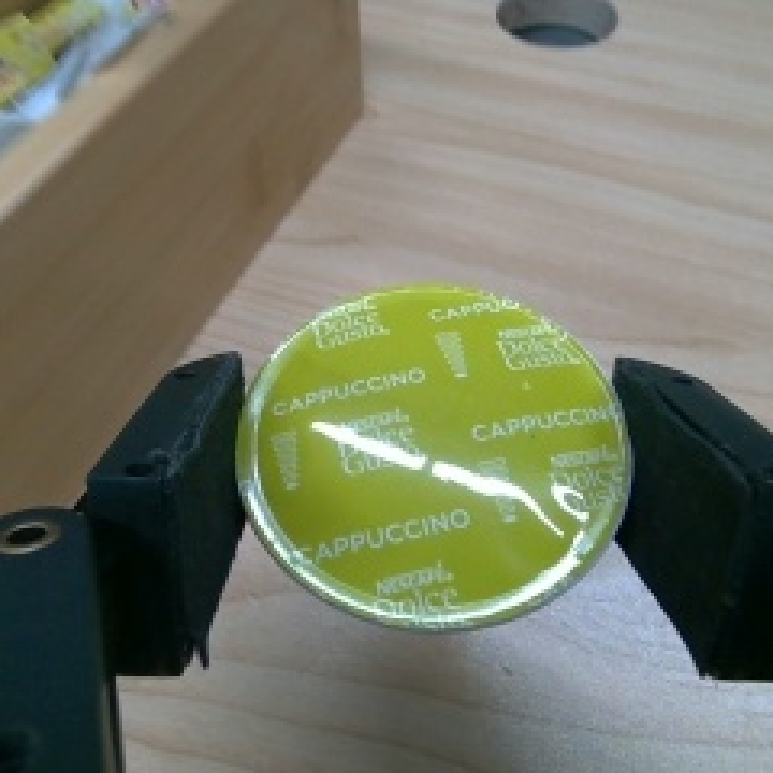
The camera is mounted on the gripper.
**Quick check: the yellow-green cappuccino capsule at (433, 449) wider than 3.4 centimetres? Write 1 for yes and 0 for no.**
1

